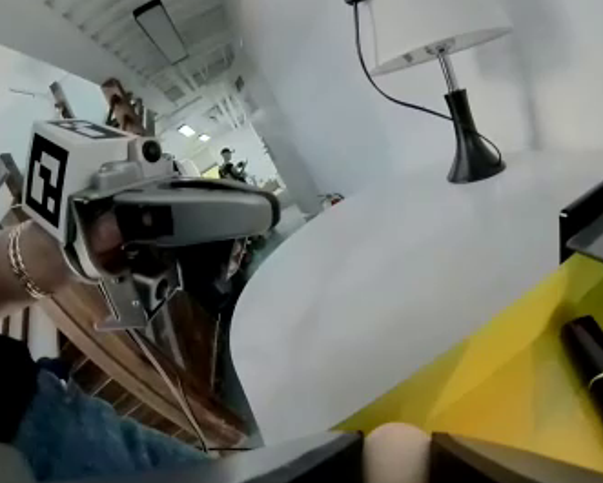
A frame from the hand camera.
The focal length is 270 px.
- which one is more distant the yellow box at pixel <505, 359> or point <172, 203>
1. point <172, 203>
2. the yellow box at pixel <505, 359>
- 1. point <172, 203>
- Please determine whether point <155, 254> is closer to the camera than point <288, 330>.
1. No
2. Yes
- 2. Yes
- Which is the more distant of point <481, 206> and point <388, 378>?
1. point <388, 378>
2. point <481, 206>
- 2. point <481, 206>
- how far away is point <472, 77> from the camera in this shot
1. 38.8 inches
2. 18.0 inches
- 2. 18.0 inches
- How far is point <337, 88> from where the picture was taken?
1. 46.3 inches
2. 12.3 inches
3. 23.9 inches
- 1. 46.3 inches
